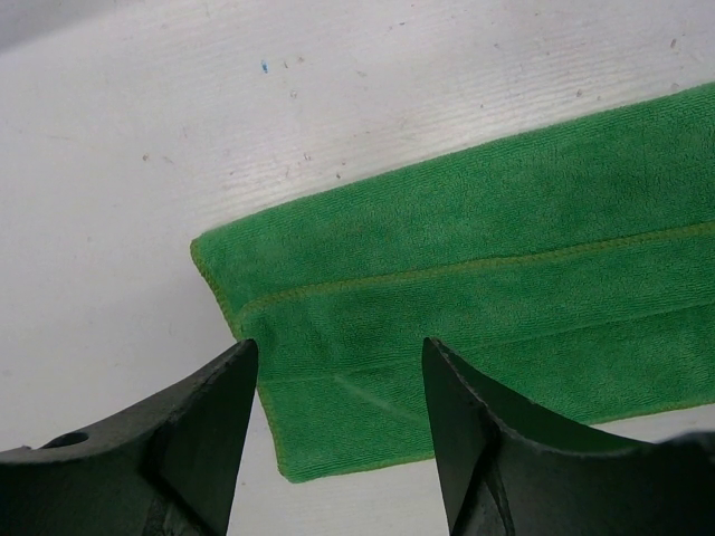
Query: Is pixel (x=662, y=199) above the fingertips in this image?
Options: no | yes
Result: yes
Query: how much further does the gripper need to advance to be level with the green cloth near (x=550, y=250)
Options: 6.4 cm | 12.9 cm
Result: 6.4 cm
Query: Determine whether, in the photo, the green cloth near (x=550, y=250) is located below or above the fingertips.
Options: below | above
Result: above
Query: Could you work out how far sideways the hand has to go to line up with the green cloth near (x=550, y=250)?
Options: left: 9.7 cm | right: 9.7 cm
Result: right: 9.7 cm
